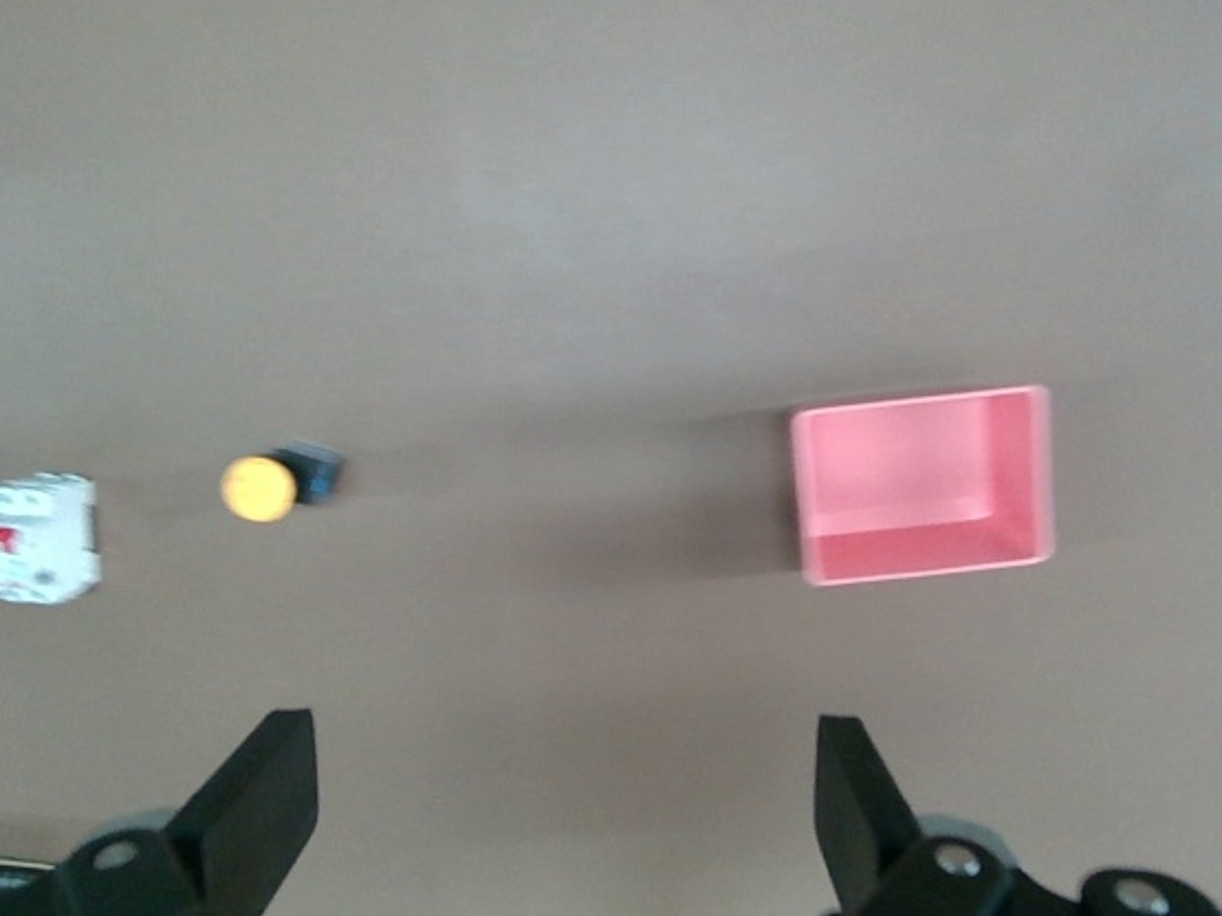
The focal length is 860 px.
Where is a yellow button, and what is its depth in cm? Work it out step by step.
Position in the image: (260, 489)
Opposite edges: (258, 456), (258, 520)
Size in the image = 520 - 456 = 64 px
Physical size: about 3.8 cm
Distance from the camera = focal length * physical size / size in the image = 860 * 3.8 / 64 = 51.1 cm
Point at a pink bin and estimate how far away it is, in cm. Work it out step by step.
Position in the image: (917, 487)
Opposite edges: (917, 397), (934, 574)
Size in the image = sqrt((934 - 917)^2 + (574 - 397)^2) = 178 px
Physical size: about 11.9 cm
Distance from the camera = focal length * physical size / size in the image = 860 * 11.9 / 178 = 57.5 cm
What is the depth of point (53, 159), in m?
0.553
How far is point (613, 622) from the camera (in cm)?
59.5
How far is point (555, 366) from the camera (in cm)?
56.7
